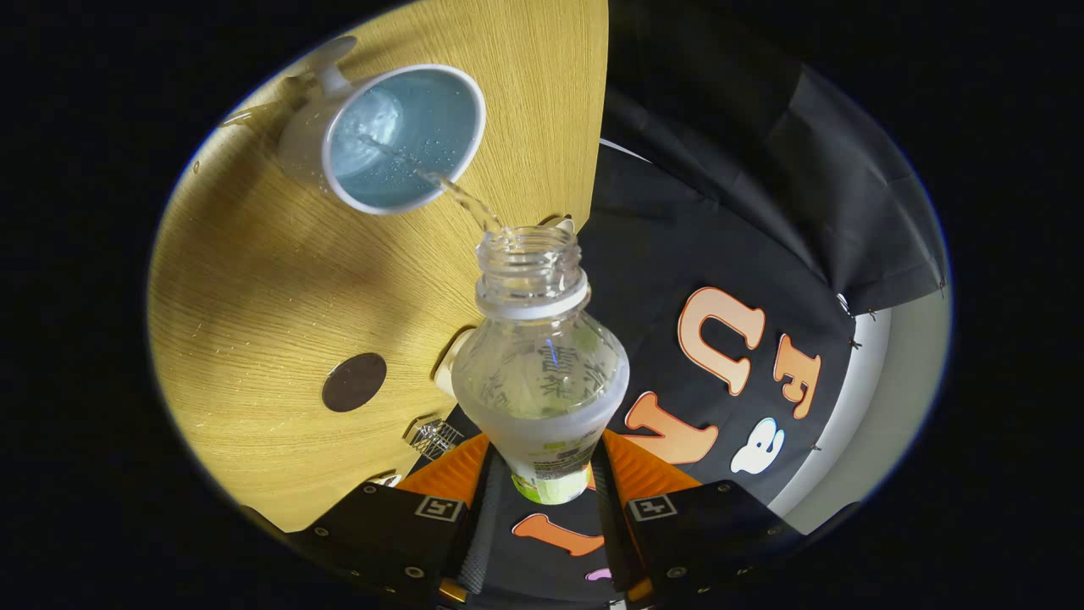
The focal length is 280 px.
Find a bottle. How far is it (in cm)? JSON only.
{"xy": [539, 371], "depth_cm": 8.0}
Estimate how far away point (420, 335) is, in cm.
35.8
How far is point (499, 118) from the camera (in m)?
0.215
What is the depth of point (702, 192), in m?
0.802
